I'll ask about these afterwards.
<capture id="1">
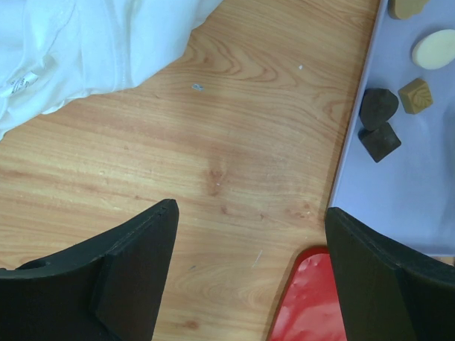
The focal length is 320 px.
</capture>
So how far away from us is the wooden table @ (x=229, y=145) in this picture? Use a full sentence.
The range from the camera to the wooden table @ (x=229, y=145) is 10.7 inches.

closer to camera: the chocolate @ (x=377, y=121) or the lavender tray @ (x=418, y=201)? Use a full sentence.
Looking at the chocolate @ (x=377, y=121) and the lavender tray @ (x=418, y=201), what sits nearer the lens is the chocolate.

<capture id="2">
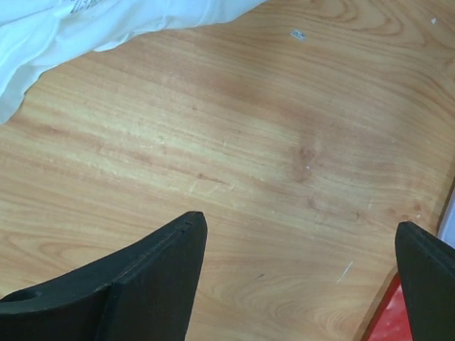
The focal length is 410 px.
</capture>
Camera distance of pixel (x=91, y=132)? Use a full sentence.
The distance between the lens and pixel (x=91, y=132) is 10.6 inches.

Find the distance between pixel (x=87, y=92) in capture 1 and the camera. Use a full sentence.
Seen from the camera, pixel (x=87, y=92) in capture 1 lies at a depth of 8.2 inches.

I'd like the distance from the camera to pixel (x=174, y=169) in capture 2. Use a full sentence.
The range from the camera to pixel (x=174, y=169) in capture 2 is 10.9 inches.

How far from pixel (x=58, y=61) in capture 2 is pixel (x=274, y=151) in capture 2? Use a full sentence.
A string stretched from pixel (x=274, y=151) in capture 2 to pixel (x=58, y=61) in capture 2 would measure 5.1 inches.

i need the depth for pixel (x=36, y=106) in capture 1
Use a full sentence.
The photo places pixel (x=36, y=106) in capture 1 at a depth of 8.2 inches.

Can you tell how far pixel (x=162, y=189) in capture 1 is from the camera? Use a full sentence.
The range from the camera to pixel (x=162, y=189) in capture 1 is 11.1 inches.

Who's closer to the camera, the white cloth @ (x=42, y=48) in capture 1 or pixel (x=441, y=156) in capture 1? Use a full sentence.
Between the white cloth @ (x=42, y=48) in capture 1 and pixel (x=441, y=156) in capture 1, the one more in the foreground is the white cloth @ (x=42, y=48) in capture 1.

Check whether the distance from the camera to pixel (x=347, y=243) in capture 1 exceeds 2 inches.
yes

